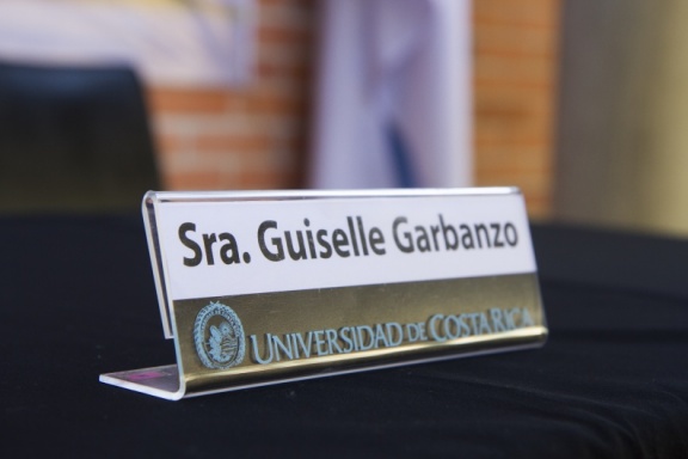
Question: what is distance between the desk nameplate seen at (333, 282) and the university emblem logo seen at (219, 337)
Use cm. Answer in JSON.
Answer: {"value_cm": 8.9}

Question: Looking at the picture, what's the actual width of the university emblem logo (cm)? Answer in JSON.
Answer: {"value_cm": 3.6}

